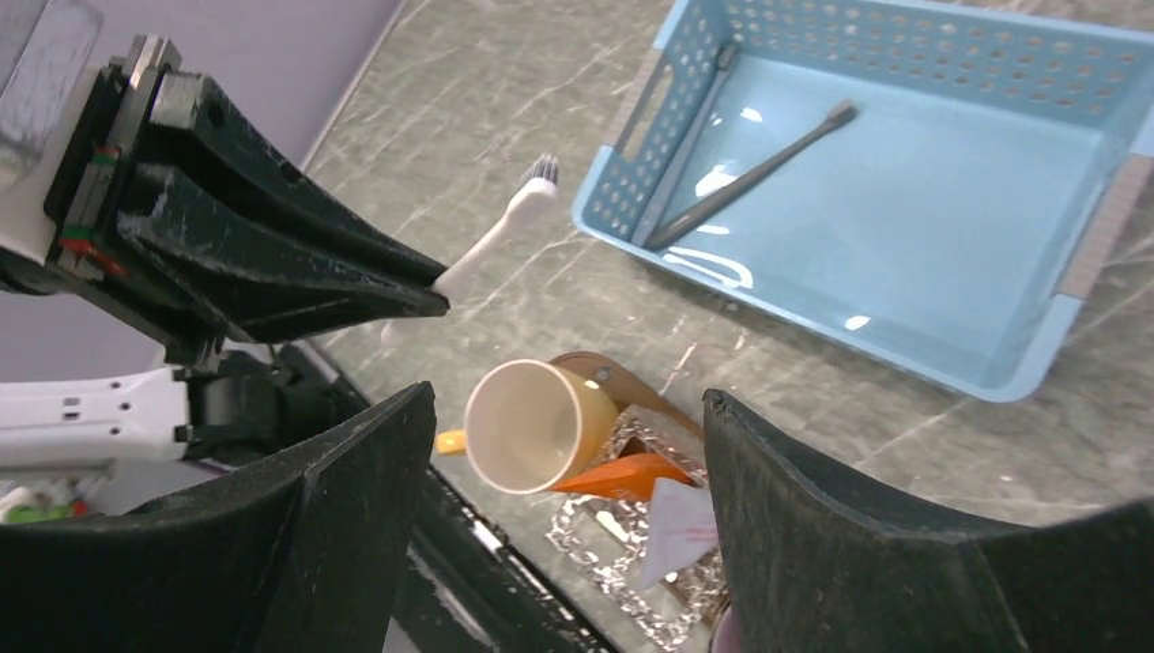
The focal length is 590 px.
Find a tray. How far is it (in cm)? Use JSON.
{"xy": [923, 238], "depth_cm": 40.1}
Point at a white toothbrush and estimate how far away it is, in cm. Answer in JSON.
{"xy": [535, 200], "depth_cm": 18.7}
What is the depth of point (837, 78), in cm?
44.8
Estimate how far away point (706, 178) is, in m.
0.48
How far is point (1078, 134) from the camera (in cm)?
37.5
